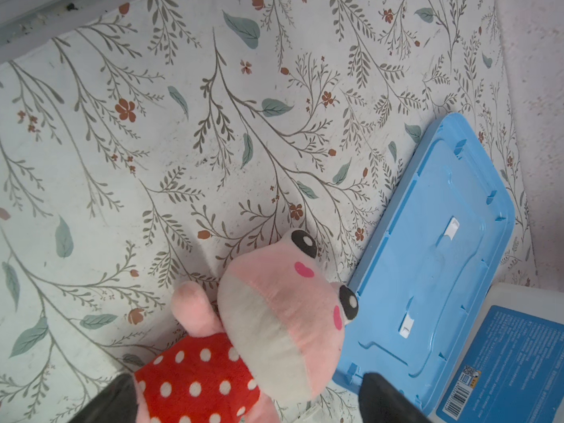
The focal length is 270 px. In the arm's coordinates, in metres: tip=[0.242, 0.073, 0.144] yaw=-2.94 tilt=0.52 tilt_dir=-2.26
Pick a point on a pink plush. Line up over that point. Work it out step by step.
Pink plush: pixel (248, 358)
Spot straight below the gripper: (188, 294)
Error right in the image ≈ 0.033 m
Error up in the image ≈ -0.039 m
Image right, in the arm's axes = (cos(yaw), sin(yaw)) = (cos(-2.94), sin(-2.94)) = (-0.980, -0.200)
Image up, in the arm's axes = (-sin(yaw), cos(yaw)) = (0.200, -0.980)
Move = error right × image right + error up × image up = 0.033 × (-0.980, -0.200) + (-0.039) × (0.200, -0.980) = (-0.040, 0.032) m
Goal = tip + move = (0.242, 0.073) + (-0.040, 0.032) = (0.202, 0.105) m
Length of the move = √((-0.040)² + 0.032²) = 0.051 m
Already lined up (within 0.02 m)? 0.051 ≥ 0.02, so no
